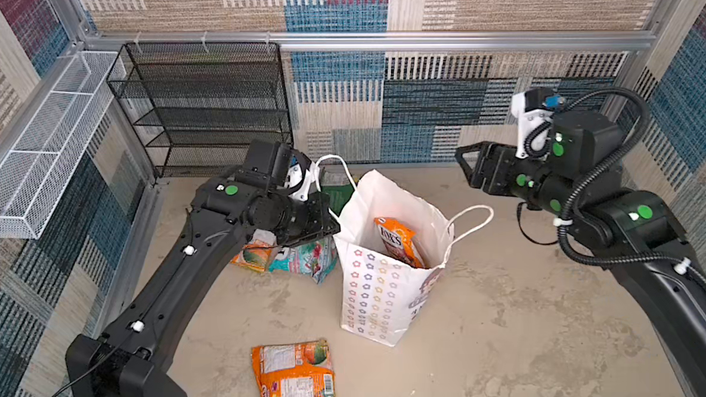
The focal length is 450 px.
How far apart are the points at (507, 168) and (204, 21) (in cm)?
70.8
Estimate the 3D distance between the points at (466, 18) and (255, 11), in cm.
44.6
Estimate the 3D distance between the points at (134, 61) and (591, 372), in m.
1.13
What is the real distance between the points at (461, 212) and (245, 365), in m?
0.52
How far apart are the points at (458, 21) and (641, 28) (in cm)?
40.5
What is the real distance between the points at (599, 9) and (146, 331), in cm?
104.4
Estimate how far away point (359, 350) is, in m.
0.91
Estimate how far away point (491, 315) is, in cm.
96.5
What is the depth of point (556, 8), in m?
0.96
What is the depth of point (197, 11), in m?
0.93
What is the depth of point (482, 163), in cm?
60.6
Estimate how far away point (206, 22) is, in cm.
94.9
